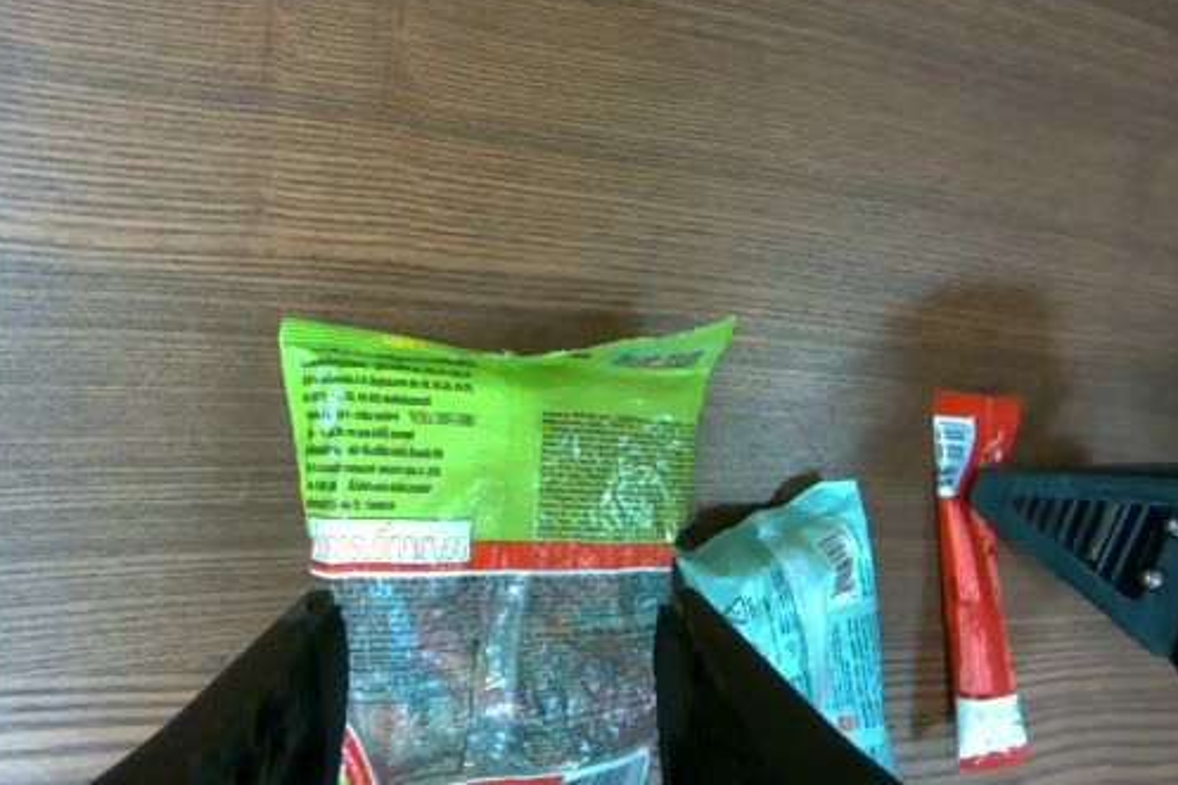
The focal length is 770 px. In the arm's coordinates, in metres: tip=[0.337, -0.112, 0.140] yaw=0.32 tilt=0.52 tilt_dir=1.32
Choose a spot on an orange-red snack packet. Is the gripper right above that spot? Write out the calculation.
Orange-red snack packet: pixel (975, 418)
Going straight down, the gripper lands at: (370, 471)
Offset right in the image ≈ 0.250 m
Offset up in the image ≈ 0.007 m
Image right, in the arm's axes = (cos(yaw), sin(yaw)) = (cos(0.32), sin(0.32)) = (0.949, 0.315)
Image up, in the arm's axes = (-sin(yaw), cos(yaw)) = (-0.315, 0.949)
Move = offset right × image right + offset up × image up = 0.250 × (0.949, 0.315) + 0.007 × (-0.315, 0.949) = (0.235, 0.085) m
New position = tip + move = (0.337, -0.112) + (0.235, 0.085) = (0.572, -0.027) m
Length of the move = √(0.235² + 0.085²) = 0.250 m
Lined up (within 0.02 m)? 0.250 ≥ 0.02, so no
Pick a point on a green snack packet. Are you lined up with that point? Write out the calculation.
Green snack packet: pixel (496, 466)
Going straight down, the gripper lands at: (370, 471)
Offset right in the image ≈ 0.037 m
Offset up in the image ≈ 0.000 m
Image right, in the arm's axes = (cos(yaw), sin(yaw)) = (cos(0.32), sin(0.32)) = (0.949, 0.315)
Image up, in the arm's axes = (-sin(yaw), cos(yaw)) = (-0.315, 0.949)
Move = offset right × image right + offset up × image up = 0.037 × (0.949, 0.315) + 0.000 × (-0.315, 0.949) = (0.035, 0.012) m
New position = tip + move = (0.337, -0.112) + (0.035, 0.012) = (0.372, -0.100) m
Length of the move = √(0.035² + 0.012²) = 0.037 m
Lined up (within 0.02 m)? 0.037 ≥ 0.02, so no
